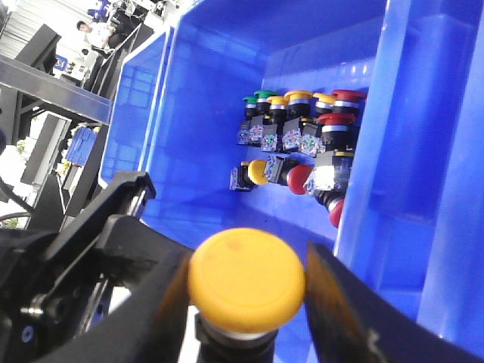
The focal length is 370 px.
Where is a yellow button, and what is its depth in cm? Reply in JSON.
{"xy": [246, 275], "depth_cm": 10.3}
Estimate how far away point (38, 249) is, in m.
0.15
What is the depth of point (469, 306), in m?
0.14
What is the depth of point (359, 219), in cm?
18.1
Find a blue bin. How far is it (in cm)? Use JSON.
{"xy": [138, 94], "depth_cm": 90.1}
